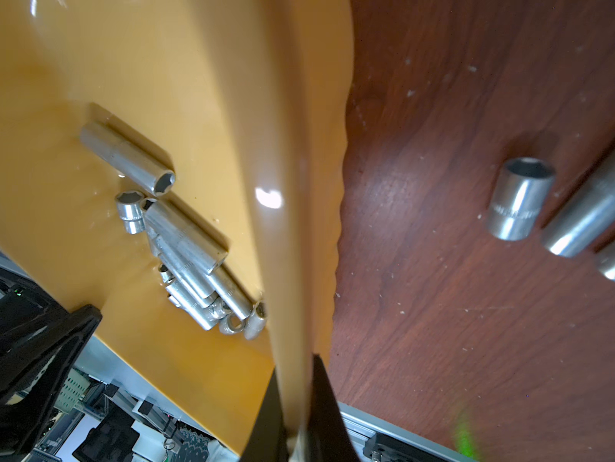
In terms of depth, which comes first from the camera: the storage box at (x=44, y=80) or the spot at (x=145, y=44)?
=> The spot at (x=145, y=44) is closer to the camera.
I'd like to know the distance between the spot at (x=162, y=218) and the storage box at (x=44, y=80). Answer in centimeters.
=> They're about 8.4 cm apart.
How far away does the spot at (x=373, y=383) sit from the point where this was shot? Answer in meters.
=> About 0.231 m from the camera.
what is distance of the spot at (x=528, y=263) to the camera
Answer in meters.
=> Looks like 0.114 m.
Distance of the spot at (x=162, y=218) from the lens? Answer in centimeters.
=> About 16.3 cm from the camera.
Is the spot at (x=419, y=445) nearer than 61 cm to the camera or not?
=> yes
